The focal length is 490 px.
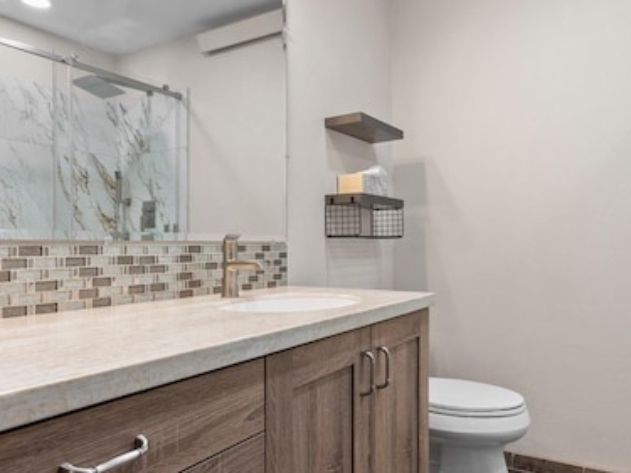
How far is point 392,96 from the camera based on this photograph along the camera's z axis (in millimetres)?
2622

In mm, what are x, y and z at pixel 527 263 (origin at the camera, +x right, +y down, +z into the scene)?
(977, 124, 2166)

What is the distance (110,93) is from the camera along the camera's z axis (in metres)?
1.35

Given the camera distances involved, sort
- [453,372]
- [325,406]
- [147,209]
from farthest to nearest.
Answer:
[453,372], [147,209], [325,406]

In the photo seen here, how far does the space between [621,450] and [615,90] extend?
153cm

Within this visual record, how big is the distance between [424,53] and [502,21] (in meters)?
0.41

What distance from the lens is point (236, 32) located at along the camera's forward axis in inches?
67.8

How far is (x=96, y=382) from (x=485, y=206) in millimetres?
2006

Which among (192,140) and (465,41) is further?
(465,41)

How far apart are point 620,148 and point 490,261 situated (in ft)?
2.40

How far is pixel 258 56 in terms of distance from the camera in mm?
1802

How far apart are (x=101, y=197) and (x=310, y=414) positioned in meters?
0.77

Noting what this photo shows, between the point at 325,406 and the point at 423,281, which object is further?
the point at 423,281

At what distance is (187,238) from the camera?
1.54 meters

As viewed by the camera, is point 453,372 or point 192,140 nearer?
point 192,140

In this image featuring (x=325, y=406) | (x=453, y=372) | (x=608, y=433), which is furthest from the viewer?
(x=453, y=372)

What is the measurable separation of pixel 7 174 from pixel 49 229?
144mm

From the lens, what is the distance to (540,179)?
7.05 ft

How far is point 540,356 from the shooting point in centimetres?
211

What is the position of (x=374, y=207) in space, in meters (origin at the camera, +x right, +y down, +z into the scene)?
(0.27, -0.13, 2.22)

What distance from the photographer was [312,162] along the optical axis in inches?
80.6

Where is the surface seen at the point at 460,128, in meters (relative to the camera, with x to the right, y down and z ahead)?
(0.72, -0.53, 2.39)

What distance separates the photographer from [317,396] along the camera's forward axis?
1.04 m
